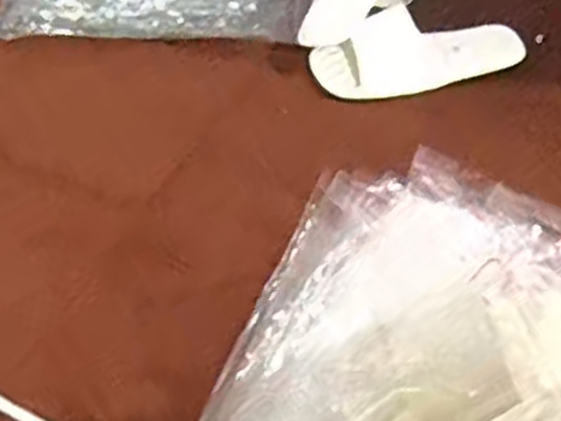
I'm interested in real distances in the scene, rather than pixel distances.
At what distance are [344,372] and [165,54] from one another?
1.694ft

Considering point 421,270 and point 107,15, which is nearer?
point 421,270

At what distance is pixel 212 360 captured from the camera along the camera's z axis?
2.283 feet

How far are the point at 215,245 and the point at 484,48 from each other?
381 mm

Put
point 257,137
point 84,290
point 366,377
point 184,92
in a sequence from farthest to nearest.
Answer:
1. point 184,92
2. point 257,137
3. point 84,290
4. point 366,377

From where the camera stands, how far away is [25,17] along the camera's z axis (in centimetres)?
97.8

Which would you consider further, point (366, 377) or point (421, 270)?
point (421, 270)

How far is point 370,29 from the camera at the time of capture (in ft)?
2.962

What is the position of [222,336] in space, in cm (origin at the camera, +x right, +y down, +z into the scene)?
(-5.0, 10.9, 71.1)

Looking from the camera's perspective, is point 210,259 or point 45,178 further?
point 45,178

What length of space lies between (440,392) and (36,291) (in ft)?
1.243

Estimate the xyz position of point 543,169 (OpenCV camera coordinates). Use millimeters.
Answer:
(271, -43, 843)

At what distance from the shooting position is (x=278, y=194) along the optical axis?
80.9 cm

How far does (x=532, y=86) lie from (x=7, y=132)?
58.8 cm

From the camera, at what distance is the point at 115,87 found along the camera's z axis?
0.953 m

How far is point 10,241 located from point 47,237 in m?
0.037

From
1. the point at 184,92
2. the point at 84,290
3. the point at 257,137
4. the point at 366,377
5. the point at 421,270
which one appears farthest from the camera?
the point at 184,92

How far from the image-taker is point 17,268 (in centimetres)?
76.1

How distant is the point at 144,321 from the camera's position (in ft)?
2.358

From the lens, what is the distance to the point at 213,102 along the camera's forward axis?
35.95 inches

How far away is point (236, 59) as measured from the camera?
933 millimetres

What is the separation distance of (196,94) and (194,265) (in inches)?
9.85

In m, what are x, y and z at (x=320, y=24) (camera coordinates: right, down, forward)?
(0.045, -0.210, 0.921)
